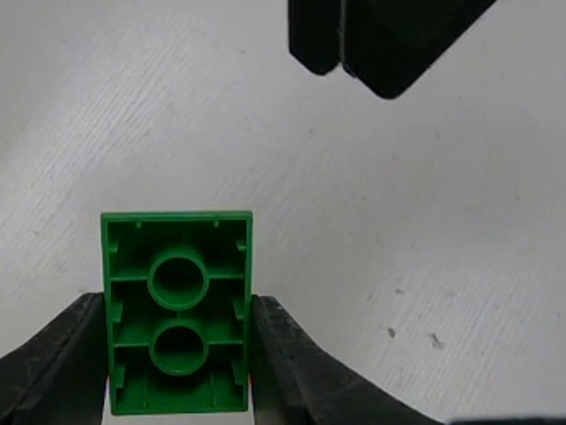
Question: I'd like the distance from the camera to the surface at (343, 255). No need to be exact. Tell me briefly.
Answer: About 38 cm.

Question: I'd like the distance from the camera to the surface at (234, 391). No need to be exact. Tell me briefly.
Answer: About 15 cm.

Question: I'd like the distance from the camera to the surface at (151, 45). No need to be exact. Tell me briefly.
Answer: About 38 cm.

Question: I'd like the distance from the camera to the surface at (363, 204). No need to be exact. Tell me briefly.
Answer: About 39 cm.

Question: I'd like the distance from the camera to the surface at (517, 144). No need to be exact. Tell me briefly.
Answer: About 43 cm.

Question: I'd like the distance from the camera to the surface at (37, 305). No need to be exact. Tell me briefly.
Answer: About 32 cm.

